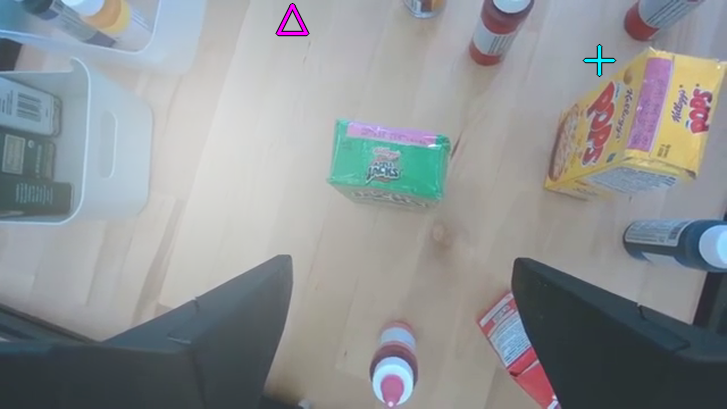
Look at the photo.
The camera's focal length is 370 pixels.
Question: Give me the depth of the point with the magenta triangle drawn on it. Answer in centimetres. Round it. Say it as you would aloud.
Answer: Thirty-six centimetres

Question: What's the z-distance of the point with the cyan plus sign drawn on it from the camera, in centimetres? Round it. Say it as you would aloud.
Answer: Thirty-three centimetres

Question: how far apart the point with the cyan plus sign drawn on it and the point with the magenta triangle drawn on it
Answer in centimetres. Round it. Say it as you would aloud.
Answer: Twenty-nine centimetres

